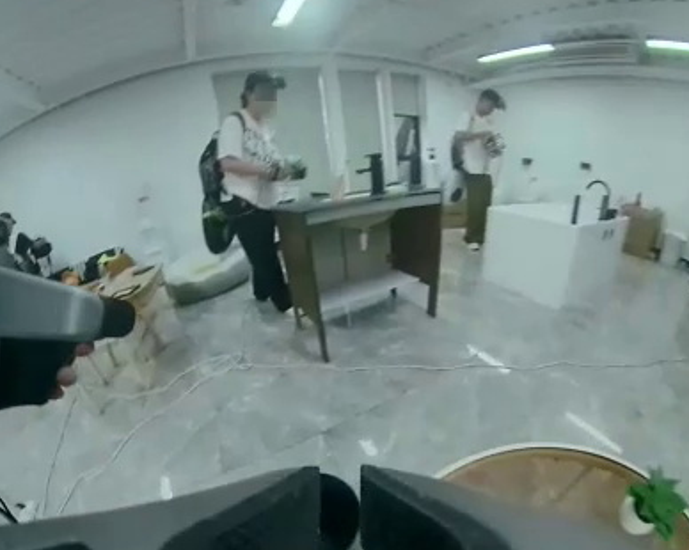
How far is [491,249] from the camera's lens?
1.964 metres

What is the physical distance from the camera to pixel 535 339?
4.102 ft

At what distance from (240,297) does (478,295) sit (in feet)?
6.302

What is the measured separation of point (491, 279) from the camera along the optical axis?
200.6cm

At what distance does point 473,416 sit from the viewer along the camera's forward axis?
0.863m

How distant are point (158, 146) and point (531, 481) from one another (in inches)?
165.19

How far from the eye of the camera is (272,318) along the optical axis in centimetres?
180.7

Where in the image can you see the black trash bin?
[338,533]

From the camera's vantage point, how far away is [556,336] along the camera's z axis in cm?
125.5

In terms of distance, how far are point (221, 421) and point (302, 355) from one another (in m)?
0.537

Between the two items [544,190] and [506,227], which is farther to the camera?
[544,190]

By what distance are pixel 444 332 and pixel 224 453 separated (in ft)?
4.072

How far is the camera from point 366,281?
1661 millimetres

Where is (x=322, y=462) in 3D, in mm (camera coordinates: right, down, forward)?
(-75, 627, 757)

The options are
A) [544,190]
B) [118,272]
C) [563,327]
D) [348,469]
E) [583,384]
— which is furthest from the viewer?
[544,190]

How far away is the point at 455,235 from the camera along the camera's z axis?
3419 millimetres

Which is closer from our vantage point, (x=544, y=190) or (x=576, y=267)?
(x=576, y=267)

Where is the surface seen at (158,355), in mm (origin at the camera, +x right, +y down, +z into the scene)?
(-1255, 488, 1525)
